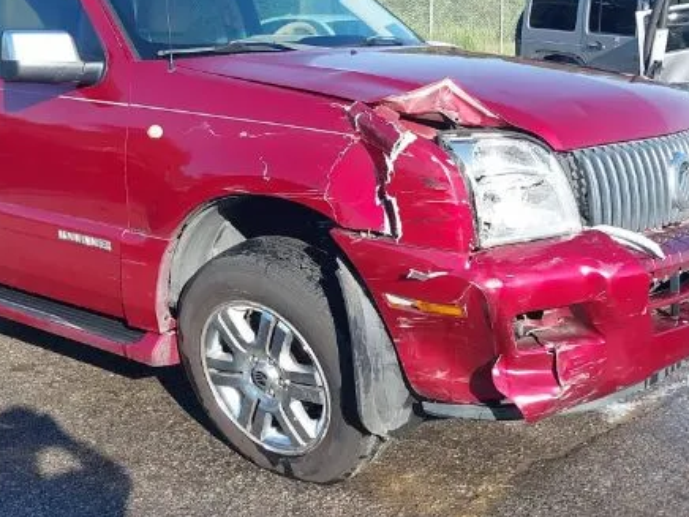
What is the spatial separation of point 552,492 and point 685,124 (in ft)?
4.63

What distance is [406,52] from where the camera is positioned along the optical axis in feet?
15.1

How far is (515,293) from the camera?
131 inches

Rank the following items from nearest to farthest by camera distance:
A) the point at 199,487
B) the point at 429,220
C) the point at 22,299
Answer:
the point at 429,220 < the point at 199,487 < the point at 22,299

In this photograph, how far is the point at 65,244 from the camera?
4.41 meters

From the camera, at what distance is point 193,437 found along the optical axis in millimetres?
4426

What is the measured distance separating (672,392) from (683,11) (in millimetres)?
7947

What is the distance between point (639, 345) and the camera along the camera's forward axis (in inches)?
142

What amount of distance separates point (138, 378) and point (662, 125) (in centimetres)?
248

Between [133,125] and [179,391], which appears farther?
[179,391]

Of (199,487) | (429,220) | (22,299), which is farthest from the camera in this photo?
(22,299)

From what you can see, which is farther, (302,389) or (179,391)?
(179,391)

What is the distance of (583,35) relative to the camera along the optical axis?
13.2 m

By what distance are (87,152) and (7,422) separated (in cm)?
116

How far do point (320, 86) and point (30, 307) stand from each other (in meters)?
1.69

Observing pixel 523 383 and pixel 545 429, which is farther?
pixel 545 429

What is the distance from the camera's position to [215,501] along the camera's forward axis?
3.87 meters

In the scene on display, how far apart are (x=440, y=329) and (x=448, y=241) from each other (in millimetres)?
268

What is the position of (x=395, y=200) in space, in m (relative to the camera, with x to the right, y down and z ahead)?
(0.15, -0.17, 3.42)

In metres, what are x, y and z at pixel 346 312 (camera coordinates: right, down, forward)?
(0.01, 0.17, 3.64)

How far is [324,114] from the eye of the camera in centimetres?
359

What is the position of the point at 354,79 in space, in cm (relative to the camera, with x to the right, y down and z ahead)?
(3, -59, 379)

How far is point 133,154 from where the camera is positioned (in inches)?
161
